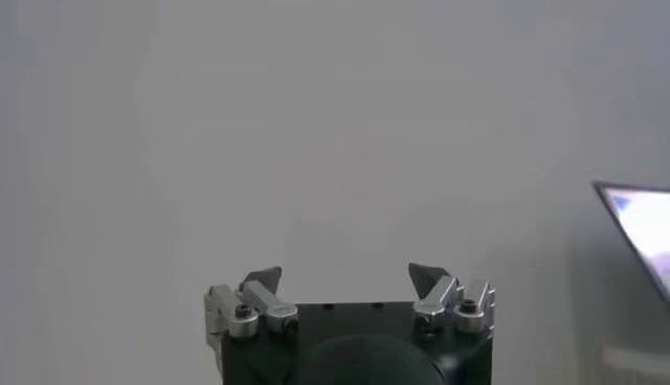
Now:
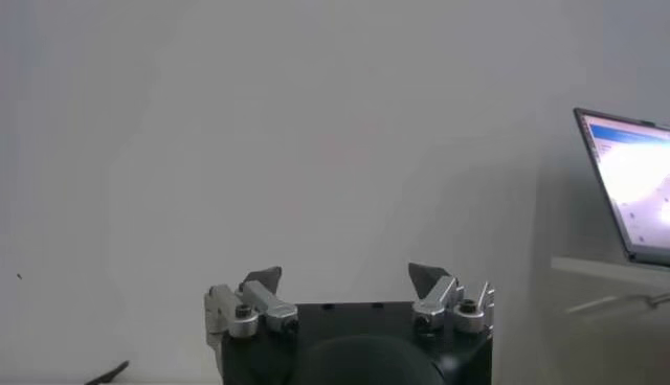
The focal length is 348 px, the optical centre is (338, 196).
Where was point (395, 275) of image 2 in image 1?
hidden
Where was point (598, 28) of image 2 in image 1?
[600, 102]
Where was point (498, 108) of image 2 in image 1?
[513, 185]
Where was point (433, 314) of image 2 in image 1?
on the gripper
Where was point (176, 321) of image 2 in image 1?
out of view
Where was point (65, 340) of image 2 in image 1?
out of view
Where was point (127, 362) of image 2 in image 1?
out of view
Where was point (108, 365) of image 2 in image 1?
out of view
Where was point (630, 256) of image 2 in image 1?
out of view
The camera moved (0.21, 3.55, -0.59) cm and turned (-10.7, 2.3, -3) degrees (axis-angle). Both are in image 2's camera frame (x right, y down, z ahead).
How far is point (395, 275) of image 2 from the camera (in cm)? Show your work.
Same point in image 1: hidden, so can't triangulate
Estimated depth: about 51.7 cm
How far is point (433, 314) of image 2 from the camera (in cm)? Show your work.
Same point in image 1: it moves with the camera, so can't triangulate
Estimated depth: about 14.5 cm
